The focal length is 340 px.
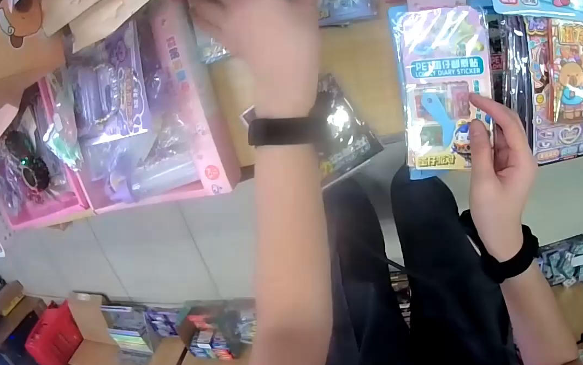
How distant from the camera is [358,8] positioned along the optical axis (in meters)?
0.28

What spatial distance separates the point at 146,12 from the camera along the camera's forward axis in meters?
0.27

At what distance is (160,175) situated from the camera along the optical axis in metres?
0.36

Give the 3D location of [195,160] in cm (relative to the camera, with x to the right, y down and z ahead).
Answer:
(-9.9, -2.2, 33.9)

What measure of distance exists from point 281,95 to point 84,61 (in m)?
0.25

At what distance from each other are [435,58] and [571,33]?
0.452 feet

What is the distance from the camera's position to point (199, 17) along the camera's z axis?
27.0 centimetres

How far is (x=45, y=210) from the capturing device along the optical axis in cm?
45.6

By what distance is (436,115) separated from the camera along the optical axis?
27.9cm

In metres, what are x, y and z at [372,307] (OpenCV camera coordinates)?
(0.136, 0.218, 0.545)

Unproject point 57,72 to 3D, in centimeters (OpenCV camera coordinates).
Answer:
(-30.8, -13.7, 34.2)

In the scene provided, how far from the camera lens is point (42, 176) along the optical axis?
0.40 m

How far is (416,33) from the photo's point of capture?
0.26 meters

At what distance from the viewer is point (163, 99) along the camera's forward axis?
1.032ft
